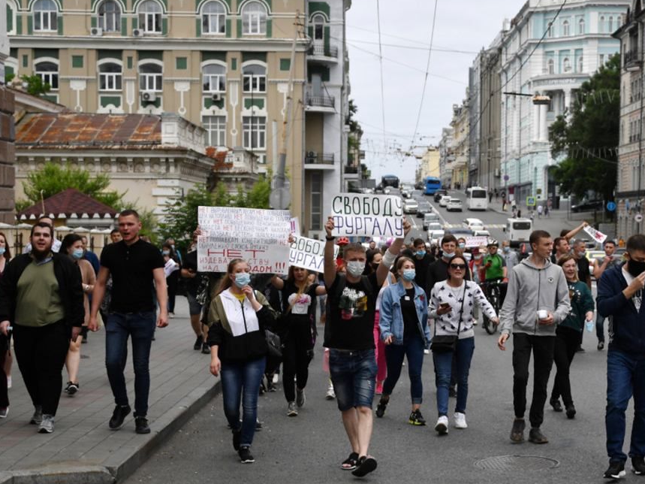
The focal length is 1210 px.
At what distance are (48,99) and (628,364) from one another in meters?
51.3

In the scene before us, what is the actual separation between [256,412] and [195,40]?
5990 cm

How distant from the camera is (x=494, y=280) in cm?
2308

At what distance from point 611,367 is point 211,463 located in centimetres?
318

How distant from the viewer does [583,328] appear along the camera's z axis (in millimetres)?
12430

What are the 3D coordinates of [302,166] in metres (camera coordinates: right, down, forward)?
(-1.16, -4.31, 69.00)

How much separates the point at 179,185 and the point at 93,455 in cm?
3439

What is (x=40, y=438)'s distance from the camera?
980 centimetres

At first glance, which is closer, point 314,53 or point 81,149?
point 81,149

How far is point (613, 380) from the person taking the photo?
8905 mm

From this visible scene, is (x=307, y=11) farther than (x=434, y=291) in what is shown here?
Yes

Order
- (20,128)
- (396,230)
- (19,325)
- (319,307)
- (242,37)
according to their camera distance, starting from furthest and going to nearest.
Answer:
(242,37) → (20,128) → (319,307) → (396,230) → (19,325)

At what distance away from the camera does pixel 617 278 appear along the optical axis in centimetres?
896

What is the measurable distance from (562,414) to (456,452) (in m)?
2.40

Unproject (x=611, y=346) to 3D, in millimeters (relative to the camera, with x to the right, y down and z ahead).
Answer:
(2159, 783, 9061)

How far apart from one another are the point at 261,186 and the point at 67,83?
25.4 m

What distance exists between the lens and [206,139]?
64.7m

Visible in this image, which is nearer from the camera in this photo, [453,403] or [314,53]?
[453,403]

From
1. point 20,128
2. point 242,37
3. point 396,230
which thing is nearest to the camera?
point 396,230

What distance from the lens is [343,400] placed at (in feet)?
29.9

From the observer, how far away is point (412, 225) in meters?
13.6

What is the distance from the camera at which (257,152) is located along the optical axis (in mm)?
68515

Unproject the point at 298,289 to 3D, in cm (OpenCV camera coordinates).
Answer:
(-25, 50, 1268)
